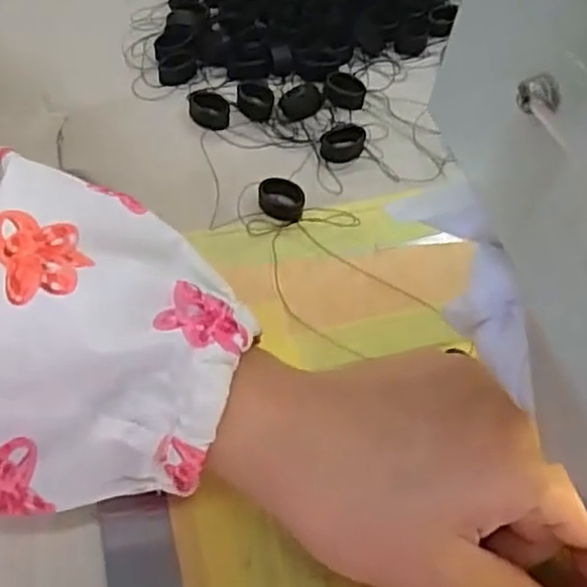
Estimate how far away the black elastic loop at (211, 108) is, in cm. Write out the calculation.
Opposite edges: (209, 89), (209, 131)
True span: about 2.0 cm
Apparent span = 131 - 89 = 42 px
Focal length: about 710 px
Distance from the camera = focal length * true span / apparent span = 710 * 2.0 / 42 = 33.8 cm
